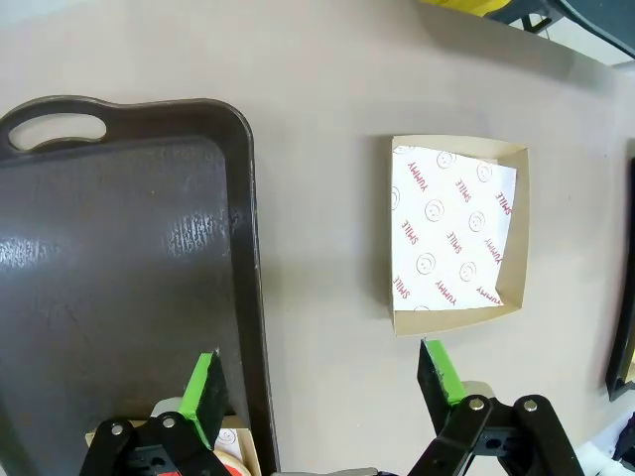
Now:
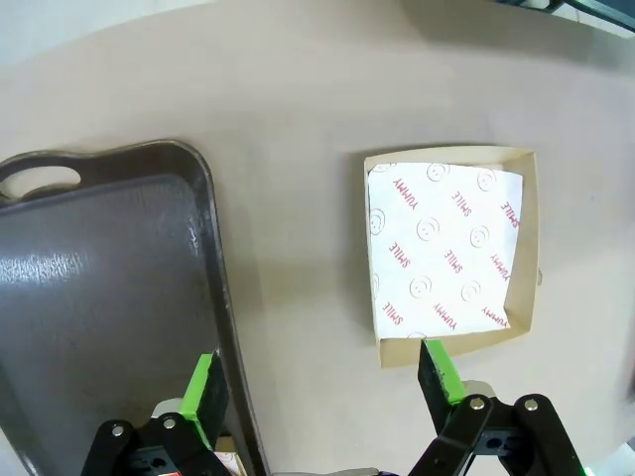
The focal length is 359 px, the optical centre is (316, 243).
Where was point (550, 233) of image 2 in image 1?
[533, 224]
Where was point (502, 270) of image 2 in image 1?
[495, 253]
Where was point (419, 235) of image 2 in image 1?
[427, 215]
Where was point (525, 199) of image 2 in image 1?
[518, 190]
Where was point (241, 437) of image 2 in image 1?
[247, 418]
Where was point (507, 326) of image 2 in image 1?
[500, 304]
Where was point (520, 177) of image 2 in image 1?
[514, 170]
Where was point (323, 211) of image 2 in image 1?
[346, 186]
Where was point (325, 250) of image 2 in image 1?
[345, 223]
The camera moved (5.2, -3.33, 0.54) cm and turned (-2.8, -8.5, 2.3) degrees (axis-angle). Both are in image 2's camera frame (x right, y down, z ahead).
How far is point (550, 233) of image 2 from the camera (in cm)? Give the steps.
Same point in image 1: (533, 224)
Lens distortion: too large to triangulate
Depth by eye ≈ 26.6 cm
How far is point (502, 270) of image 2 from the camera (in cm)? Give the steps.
Same point in image 1: (495, 253)
Lens distortion: too large to triangulate
Depth by eye ≈ 26.5 cm
